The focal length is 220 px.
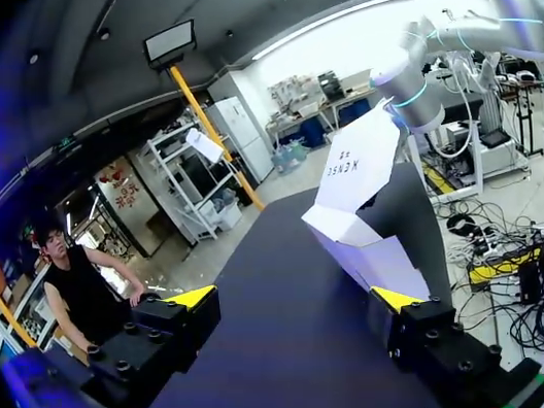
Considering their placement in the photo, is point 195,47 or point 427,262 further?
point 195,47

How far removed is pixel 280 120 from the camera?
4664 mm

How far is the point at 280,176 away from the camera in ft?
13.719

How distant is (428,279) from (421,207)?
0.729 ft

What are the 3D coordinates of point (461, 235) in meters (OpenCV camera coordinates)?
(1.201, 0.193, 0.992)

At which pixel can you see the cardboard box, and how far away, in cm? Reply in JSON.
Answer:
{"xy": [342, 225], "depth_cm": 24.3}

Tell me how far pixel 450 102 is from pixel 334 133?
10.205 ft

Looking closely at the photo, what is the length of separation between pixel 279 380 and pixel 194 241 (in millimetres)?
3566

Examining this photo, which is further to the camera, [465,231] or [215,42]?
[215,42]

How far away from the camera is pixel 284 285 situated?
20.11 inches

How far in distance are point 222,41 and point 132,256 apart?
5111 mm

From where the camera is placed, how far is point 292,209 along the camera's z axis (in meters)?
0.850

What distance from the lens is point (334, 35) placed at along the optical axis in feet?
11.406

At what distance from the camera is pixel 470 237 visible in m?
0.923

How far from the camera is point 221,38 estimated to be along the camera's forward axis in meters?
3.857

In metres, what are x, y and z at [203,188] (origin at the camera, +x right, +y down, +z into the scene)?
(-1.096, -0.258, 3.353)

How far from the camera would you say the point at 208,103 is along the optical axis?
469.0cm

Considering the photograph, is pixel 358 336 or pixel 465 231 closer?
pixel 358 336
